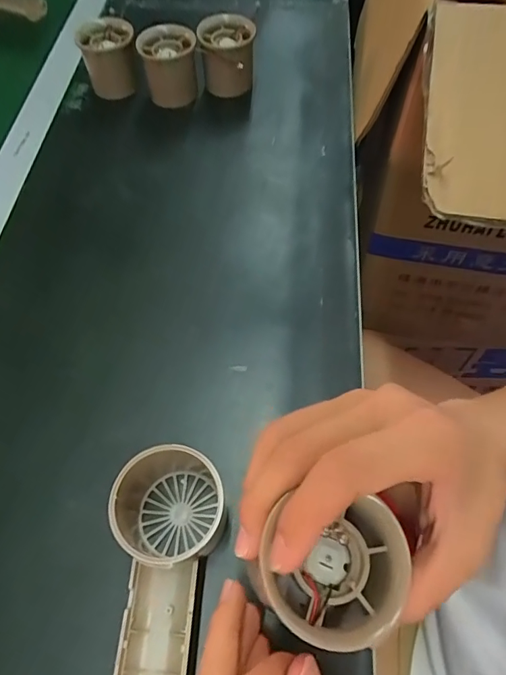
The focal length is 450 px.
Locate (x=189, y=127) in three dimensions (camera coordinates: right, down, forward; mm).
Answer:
(-62, -205, 439)

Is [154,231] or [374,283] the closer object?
[154,231]

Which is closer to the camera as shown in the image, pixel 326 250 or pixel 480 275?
pixel 326 250

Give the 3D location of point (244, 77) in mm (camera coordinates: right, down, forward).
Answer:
(-8, -259, 450)

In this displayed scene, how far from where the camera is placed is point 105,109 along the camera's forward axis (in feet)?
1.533

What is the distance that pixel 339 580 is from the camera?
0.174m

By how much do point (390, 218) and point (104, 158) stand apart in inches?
11.76

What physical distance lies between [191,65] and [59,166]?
6.43 inches

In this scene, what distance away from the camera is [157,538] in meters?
0.264

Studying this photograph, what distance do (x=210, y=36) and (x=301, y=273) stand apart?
275mm

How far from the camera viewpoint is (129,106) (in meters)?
0.464

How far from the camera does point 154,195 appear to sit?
1.339 ft

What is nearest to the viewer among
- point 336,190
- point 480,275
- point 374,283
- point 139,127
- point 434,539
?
point 434,539

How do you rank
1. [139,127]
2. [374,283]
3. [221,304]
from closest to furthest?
[221,304], [139,127], [374,283]

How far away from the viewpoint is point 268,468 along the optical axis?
0.179 meters

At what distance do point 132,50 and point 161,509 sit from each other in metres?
0.433

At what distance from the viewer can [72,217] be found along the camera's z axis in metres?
0.401

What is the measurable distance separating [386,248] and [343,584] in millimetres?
422

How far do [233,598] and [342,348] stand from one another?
19.3cm

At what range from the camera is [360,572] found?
0.172 m

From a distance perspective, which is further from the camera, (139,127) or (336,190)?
(139,127)

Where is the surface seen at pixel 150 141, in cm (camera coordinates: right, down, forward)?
(-10.1, -19.2, 44.1)

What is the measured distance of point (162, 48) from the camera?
44.5 cm
